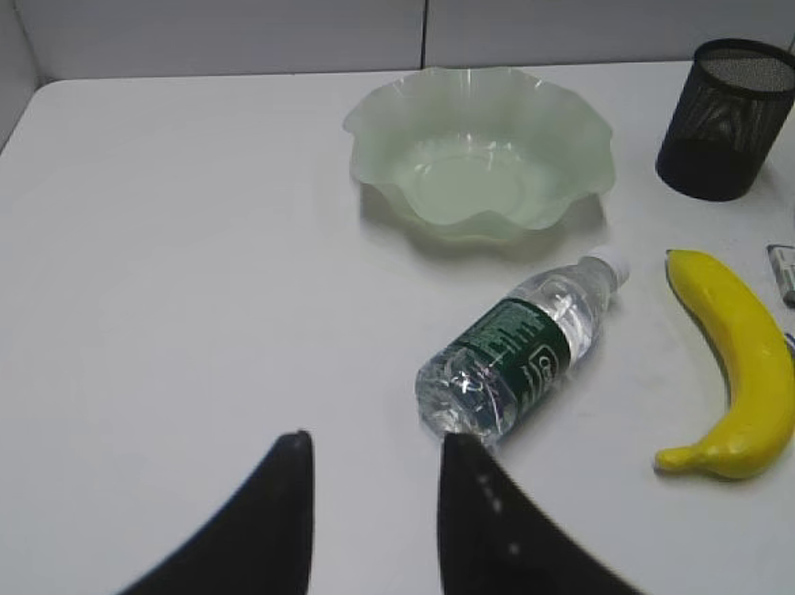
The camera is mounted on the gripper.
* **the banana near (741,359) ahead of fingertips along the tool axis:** 26.7 centimeters
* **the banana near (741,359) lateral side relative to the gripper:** right
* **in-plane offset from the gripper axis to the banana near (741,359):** right: 22.4 centimeters, then down: 10.3 centimeters
